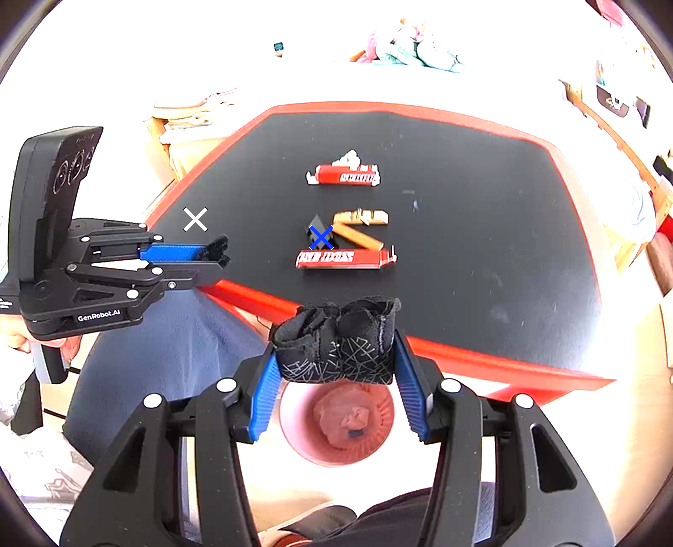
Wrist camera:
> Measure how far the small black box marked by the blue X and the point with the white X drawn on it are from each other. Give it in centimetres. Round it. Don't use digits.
twenty-one centimetres
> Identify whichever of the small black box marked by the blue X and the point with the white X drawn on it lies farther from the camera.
the point with the white X drawn on it
